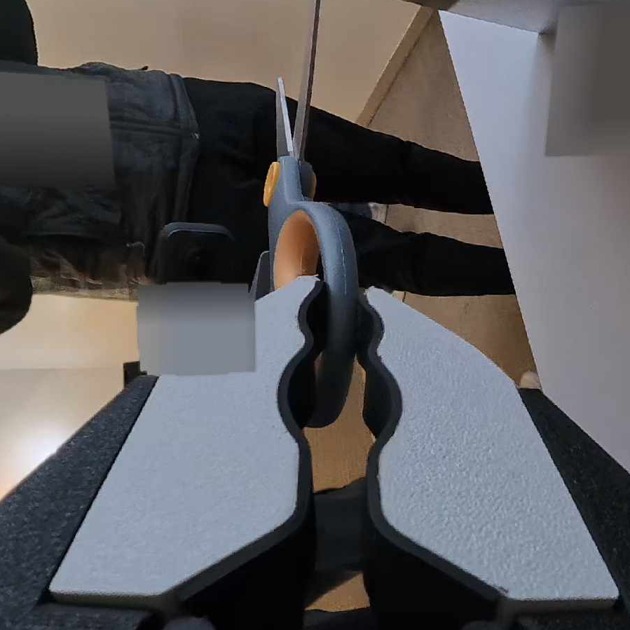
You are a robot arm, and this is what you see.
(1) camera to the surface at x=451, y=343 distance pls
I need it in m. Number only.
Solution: 0.104
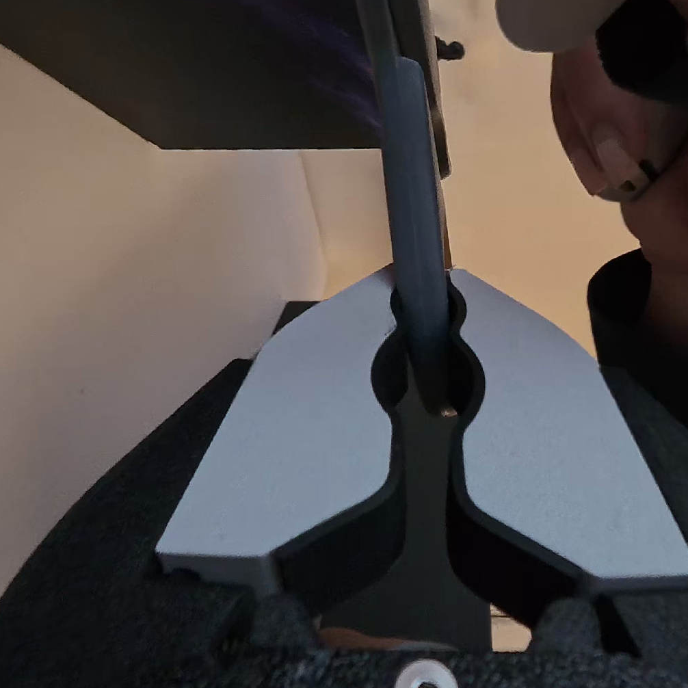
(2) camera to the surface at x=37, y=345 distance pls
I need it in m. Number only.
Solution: 0.345
